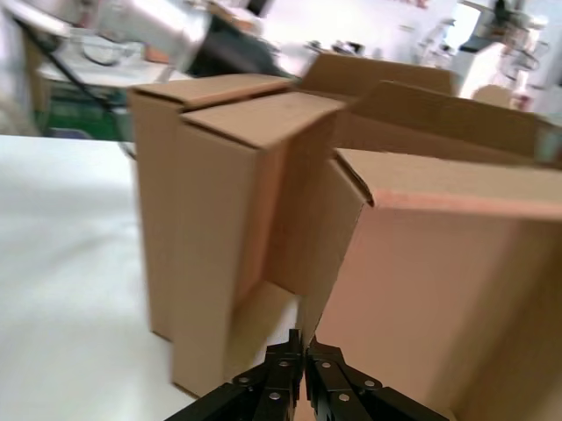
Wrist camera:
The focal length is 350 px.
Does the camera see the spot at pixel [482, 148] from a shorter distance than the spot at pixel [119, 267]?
yep
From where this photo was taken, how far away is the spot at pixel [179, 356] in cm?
approximately 26.3 cm
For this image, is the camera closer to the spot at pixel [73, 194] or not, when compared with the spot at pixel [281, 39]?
yep
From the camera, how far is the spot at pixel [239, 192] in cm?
approximately 17.8 cm
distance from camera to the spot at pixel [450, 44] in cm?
approximately 534.3 cm
